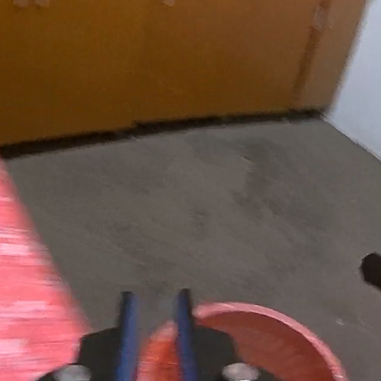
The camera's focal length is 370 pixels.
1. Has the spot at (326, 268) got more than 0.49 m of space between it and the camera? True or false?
true
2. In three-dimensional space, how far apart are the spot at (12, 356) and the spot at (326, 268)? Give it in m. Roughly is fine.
1.0 m
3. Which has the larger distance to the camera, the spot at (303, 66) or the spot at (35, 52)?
the spot at (303, 66)
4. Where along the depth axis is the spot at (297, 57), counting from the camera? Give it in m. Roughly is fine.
1.5 m
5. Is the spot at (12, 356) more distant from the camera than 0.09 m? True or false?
true
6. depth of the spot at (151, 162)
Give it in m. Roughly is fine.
1.2 m
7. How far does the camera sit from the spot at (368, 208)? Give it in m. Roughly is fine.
1.3 m
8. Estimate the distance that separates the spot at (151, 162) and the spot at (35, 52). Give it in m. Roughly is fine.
0.5 m
